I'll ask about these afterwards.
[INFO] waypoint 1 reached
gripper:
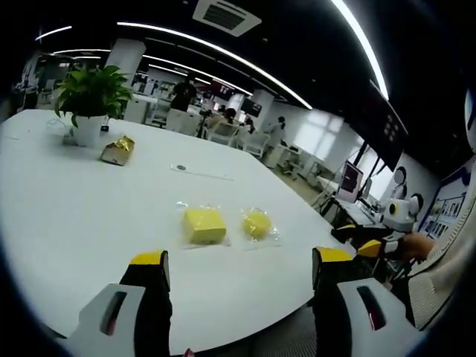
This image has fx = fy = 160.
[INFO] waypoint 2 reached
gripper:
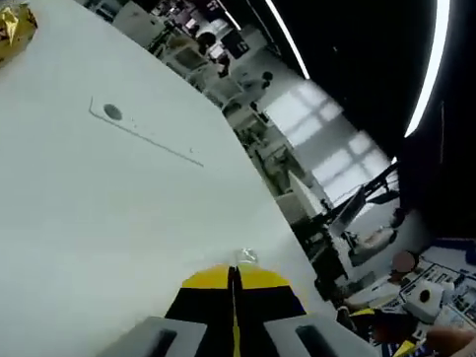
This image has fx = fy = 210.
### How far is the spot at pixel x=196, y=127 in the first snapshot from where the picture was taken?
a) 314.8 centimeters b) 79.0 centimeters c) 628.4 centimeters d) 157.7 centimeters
a)

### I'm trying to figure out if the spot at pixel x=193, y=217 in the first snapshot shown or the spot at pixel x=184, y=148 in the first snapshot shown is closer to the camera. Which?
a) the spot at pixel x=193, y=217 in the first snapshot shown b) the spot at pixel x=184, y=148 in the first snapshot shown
a)

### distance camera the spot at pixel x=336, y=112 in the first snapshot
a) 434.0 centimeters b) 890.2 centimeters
a)

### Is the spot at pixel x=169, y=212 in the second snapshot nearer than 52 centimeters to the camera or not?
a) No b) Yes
b)

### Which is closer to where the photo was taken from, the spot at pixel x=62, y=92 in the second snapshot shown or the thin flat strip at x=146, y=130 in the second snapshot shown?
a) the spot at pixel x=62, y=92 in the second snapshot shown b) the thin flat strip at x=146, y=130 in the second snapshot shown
a)

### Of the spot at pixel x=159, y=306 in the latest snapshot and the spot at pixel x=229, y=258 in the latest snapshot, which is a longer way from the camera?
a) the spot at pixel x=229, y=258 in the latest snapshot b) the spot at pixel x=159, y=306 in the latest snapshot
a)

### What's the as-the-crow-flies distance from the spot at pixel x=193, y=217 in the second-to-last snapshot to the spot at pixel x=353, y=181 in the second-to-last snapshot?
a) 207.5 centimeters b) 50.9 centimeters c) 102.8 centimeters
c)

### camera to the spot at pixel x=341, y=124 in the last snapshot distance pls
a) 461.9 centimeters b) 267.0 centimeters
a)

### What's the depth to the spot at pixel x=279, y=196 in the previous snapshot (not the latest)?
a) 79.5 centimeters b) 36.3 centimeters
a)

